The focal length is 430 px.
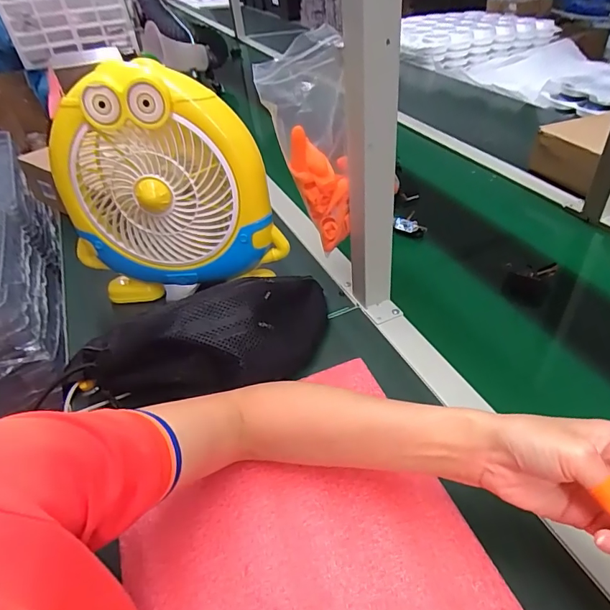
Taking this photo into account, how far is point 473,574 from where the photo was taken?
30.0 centimetres

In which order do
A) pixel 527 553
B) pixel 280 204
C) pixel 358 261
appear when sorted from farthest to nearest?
pixel 280 204, pixel 358 261, pixel 527 553

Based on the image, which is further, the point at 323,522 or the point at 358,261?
the point at 358,261

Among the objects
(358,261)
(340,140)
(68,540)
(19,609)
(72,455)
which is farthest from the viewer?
(358,261)

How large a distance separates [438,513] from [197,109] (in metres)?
0.453

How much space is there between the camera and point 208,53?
1.508 m

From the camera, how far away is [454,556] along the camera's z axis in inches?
12.24

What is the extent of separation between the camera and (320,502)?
0.361 metres

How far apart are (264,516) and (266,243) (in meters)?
0.328

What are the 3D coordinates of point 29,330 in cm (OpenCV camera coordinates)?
(-32.3, 3.3, 56.1)

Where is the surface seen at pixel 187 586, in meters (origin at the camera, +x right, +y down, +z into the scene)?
(-0.085, 0.213, 0.328)

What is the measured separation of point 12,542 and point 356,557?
0.756 feet

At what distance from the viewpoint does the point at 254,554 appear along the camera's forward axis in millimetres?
339

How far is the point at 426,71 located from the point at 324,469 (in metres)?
1.589

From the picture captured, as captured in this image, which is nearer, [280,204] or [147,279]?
[147,279]

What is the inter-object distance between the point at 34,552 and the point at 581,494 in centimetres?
29.5

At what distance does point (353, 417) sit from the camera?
0.328 metres

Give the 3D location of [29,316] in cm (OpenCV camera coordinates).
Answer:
(-33.5, 1.7, 58.4)

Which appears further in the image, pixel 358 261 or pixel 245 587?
pixel 358 261

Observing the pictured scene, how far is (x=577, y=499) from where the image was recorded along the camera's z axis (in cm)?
24.8

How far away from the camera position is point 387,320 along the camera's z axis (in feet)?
1.787

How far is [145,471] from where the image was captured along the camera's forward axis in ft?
0.875

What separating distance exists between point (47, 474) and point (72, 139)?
16.06 inches
